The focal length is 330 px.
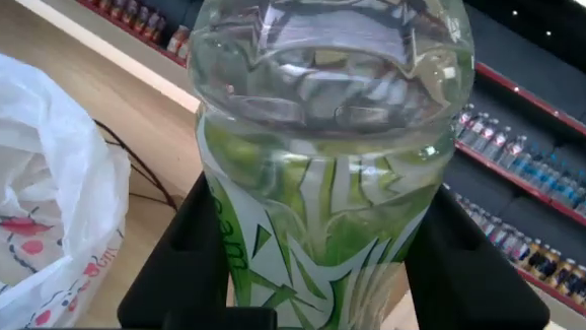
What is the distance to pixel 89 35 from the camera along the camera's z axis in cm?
43.2

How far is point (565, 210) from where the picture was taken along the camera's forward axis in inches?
61.86

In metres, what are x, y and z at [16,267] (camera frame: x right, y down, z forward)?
(-0.249, 0.092, 0.292)

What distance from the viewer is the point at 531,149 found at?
160.9 cm

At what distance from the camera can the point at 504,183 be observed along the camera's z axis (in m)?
1.662

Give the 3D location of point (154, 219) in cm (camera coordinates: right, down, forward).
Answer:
(-19.2, 7.6, 45.4)

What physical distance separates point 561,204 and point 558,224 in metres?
0.164

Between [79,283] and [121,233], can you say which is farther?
[121,233]

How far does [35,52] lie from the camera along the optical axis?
0.544m

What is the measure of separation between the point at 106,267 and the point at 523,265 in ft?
5.587

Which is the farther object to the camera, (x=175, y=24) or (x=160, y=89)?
(x=175, y=24)

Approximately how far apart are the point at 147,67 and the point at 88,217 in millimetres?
221

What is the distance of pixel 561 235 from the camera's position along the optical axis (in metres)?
1.672

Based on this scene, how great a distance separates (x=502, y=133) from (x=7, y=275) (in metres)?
1.803

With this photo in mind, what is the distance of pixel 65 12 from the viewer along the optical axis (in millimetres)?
445

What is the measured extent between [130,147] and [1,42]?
0.940ft

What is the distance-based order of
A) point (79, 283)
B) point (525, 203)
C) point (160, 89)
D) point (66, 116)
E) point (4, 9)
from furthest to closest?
point (525, 203) > point (4, 9) > point (160, 89) > point (66, 116) > point (79, 283)

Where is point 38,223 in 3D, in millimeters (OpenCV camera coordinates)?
(-268, 62, 340)

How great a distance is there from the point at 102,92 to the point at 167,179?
18.0cm

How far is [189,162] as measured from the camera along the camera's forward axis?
1.797 ft

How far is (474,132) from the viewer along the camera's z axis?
5.144ft

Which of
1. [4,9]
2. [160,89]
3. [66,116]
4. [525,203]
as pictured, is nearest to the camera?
[66,116]

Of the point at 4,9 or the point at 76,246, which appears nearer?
the point at 76,246
